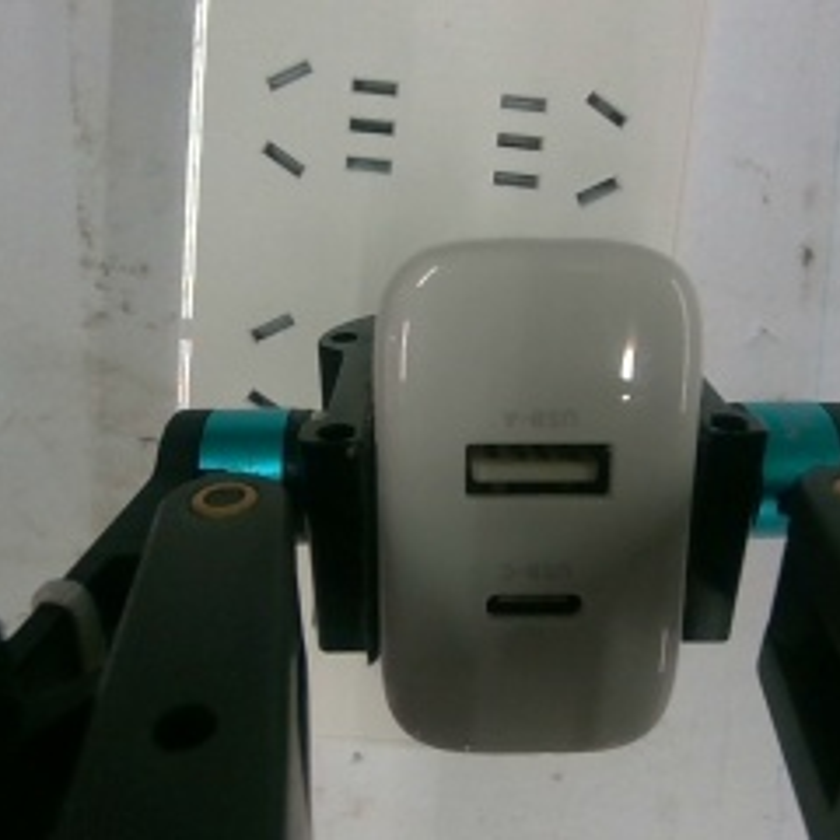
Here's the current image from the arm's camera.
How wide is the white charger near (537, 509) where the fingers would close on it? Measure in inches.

Approx. 1.2 in.

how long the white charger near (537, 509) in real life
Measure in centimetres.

Approx. 5.6 cm.

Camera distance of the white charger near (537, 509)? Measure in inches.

Approx. 3.0 in.

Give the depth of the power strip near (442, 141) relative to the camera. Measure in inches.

Approx. 5.1 in.

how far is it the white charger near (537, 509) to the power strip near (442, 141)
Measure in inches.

Approx. 3.1 in.

